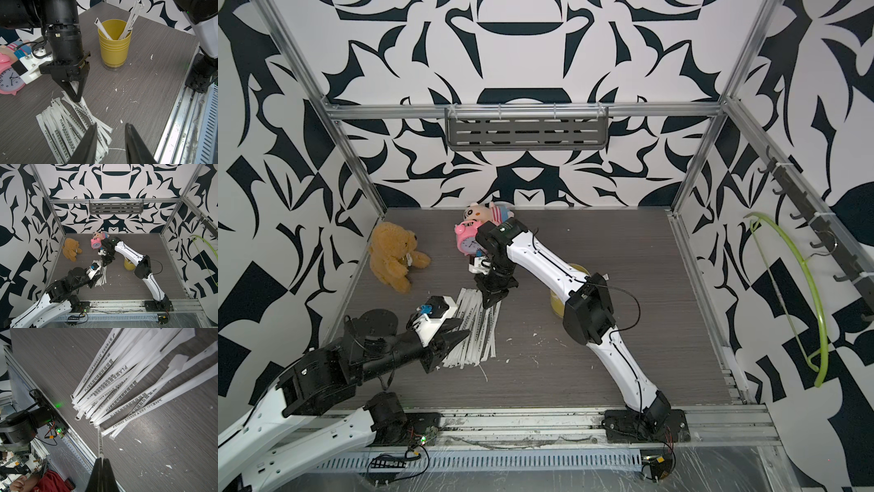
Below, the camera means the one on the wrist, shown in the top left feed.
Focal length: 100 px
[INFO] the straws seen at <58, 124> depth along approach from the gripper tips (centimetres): 15.2
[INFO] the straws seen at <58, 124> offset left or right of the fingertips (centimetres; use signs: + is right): -15.8
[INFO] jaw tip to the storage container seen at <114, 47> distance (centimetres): 28.0
